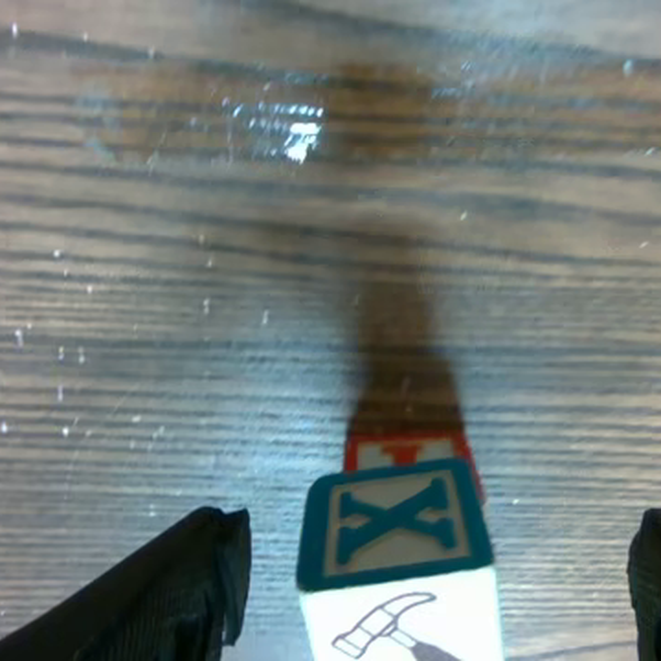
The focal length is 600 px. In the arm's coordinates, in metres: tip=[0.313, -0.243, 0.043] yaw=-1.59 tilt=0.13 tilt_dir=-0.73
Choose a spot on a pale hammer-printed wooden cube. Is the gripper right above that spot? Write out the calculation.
Pale hammer-printed wooden cube: pixel (399, 584)
Spot straight below the gripper: (412, 543)
Offset right in the picture ≈ -0.003 m
Offset up in the picture ≈ -0.001 m
Picture right, in the arm's axes = (cos(yaw), sin(yaw)) = (cos(-1.59), sin(-1.59)) = (-0.019, -1.000)
Picture up, in the arm's axes = (-sin(yaw), cos(yaw)) = (1.000, -0.019)
Move = offset right × picture right + offset up × picture up = -0.003 × (-0.019, -1.000) + (-0.001) × (1.000, -0.019) = (-0.001, 0.003) m
Target = tip + move = (0.313, -0.243) + (-0.001, 0.003) = (0.312, -0.240) m
Distance to move = √((-0.001)² + 0.003²) = 0.003 m
Lined up (within 0.02 m)? 0.003 < 0.02, so yes
